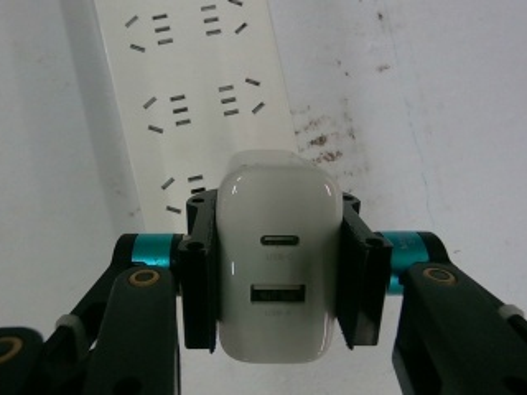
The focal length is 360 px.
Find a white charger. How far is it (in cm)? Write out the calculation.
Pixel: (279, 264)
Edge pixels: (221, 257), (336, 257)
Size in pixels = 336 − 221 = 115 px
Real size ≈ 2.8 cm
Distance from the camera = focal length × real size ÷ size in pixels = 360 × 2.8 ÷ 115 = 8.8 cm
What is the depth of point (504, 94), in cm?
22.5
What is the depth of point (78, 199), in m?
0.21
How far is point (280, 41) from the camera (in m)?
0.21
